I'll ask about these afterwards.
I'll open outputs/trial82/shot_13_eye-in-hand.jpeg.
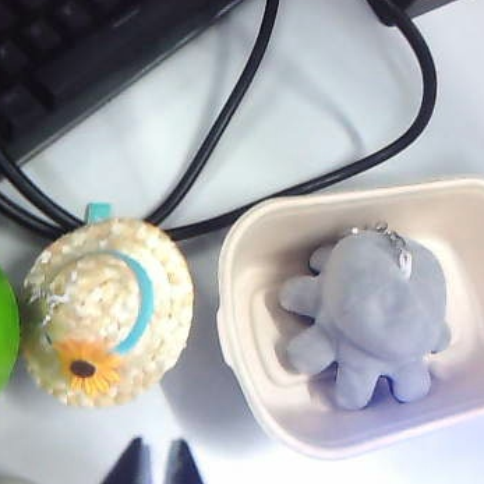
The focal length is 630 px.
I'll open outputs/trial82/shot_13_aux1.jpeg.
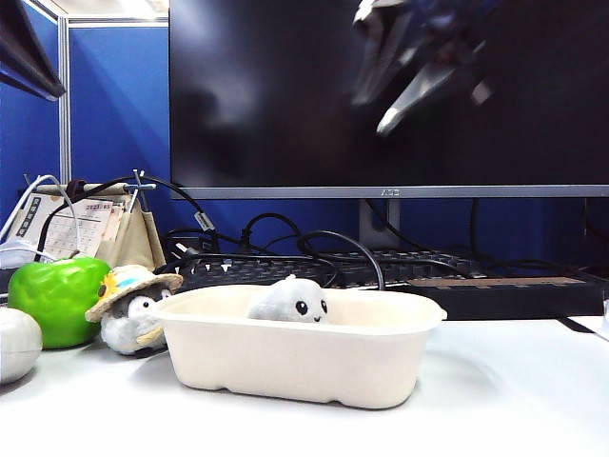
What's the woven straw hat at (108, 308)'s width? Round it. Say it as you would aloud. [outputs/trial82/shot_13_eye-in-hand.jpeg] Six centimetres.
